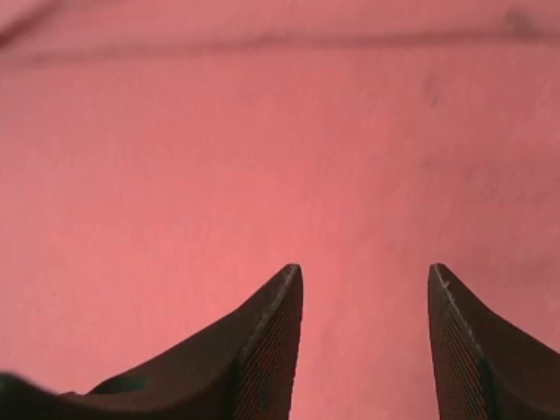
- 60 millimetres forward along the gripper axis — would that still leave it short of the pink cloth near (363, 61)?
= yes
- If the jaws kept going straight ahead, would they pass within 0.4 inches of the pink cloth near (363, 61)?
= no
